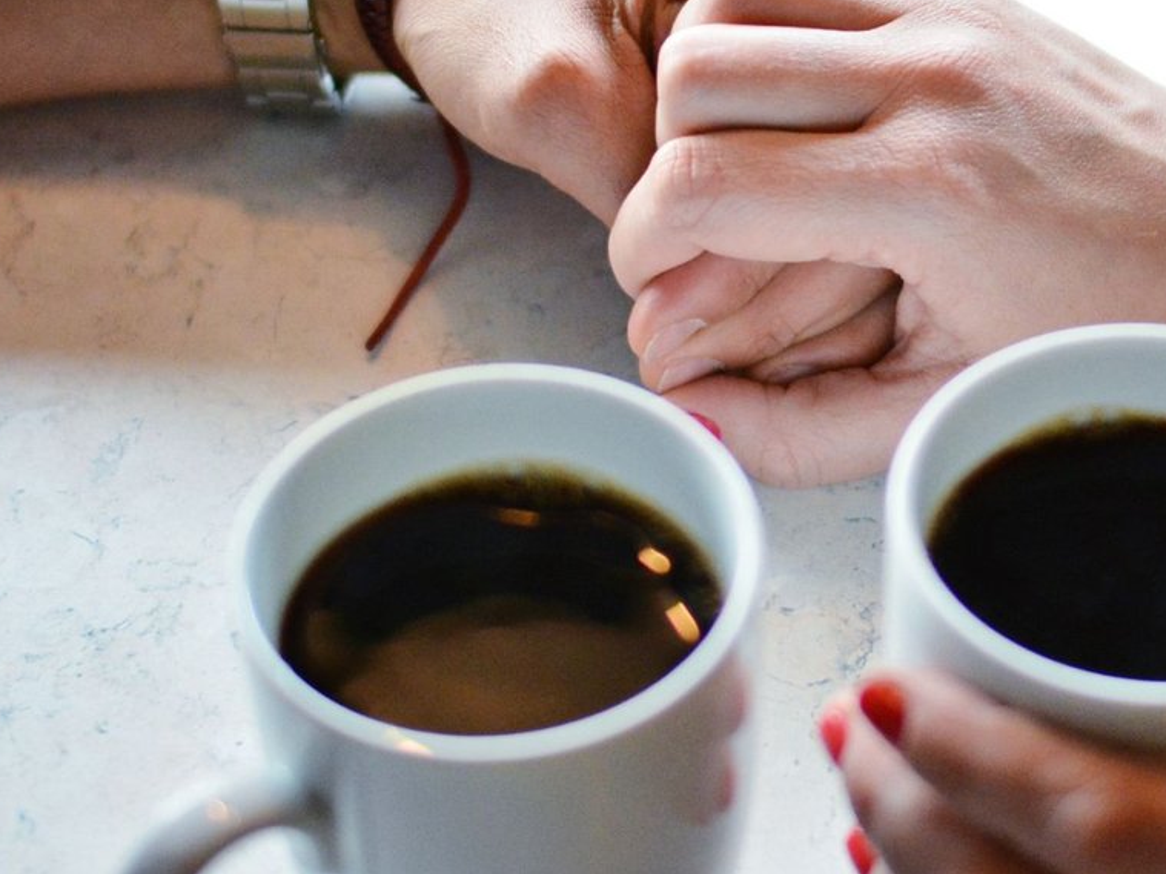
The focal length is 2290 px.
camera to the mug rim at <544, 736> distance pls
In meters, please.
About 0.35 meters
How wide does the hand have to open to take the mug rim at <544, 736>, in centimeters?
About 8 centimeters
